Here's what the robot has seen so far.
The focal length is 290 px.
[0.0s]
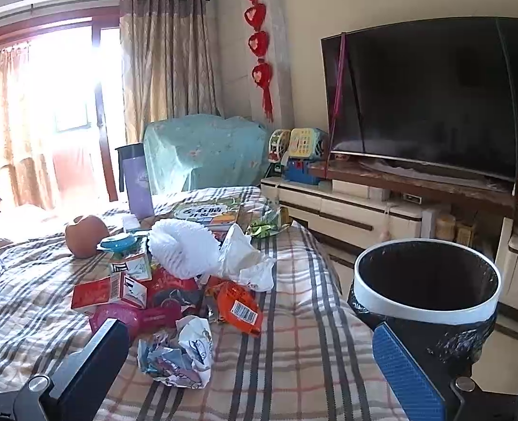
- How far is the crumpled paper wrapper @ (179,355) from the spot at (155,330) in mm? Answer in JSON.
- {"estimate_mm": 93}
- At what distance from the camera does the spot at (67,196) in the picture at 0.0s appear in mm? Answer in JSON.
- {"estimate_mm": 3195}
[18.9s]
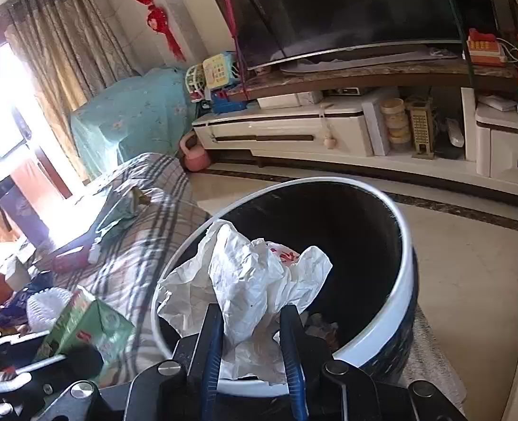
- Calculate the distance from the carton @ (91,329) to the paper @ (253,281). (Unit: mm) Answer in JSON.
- {"estimate_mm": 106}
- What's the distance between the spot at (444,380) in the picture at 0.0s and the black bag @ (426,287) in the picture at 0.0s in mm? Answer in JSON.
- {"estimate_mm": 400}
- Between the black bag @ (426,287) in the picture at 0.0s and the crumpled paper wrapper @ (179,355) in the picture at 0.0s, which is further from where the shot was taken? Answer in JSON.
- {"estimate": "black bag"}
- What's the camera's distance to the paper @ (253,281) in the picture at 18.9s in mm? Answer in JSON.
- {"estimate_mm": 113}
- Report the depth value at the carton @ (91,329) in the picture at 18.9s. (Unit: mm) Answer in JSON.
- {"estimate_mm": 139}
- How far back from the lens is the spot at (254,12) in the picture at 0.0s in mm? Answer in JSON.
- {"estimate_mm": 1893}
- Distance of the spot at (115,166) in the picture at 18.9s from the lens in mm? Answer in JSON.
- {"estimate_mm": 1695}
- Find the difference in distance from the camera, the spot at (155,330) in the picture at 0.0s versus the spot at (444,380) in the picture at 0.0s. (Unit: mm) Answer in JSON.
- {"estimate_mm": 224}
